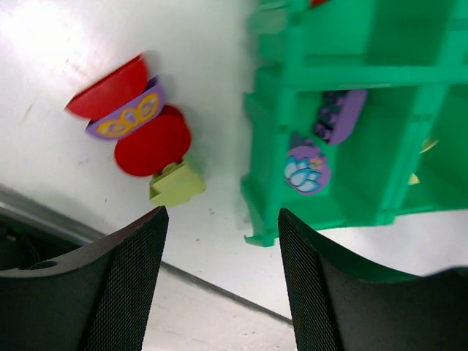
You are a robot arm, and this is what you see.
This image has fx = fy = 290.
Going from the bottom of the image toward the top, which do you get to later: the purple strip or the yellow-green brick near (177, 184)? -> the purple strip
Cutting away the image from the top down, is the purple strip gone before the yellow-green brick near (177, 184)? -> yes
